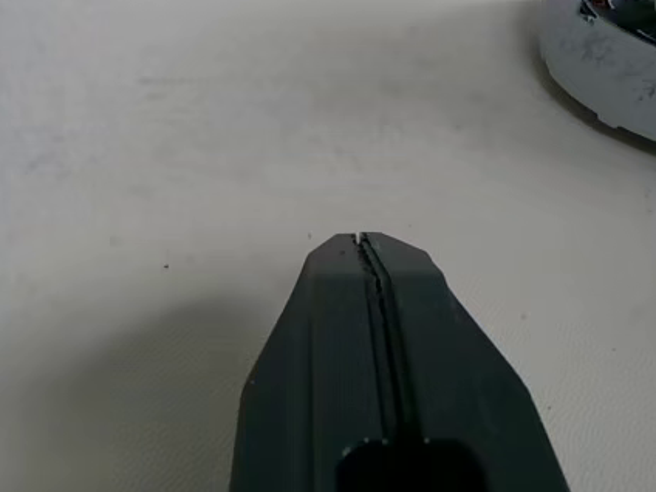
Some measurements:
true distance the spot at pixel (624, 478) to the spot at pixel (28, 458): 10 cm
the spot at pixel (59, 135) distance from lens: 16 cm
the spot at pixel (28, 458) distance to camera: 10 cm
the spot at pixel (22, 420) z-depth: 11 cm
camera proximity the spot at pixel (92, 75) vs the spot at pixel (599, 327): the spot at pixel (599, 327)
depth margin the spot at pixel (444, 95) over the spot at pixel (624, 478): 7 cm
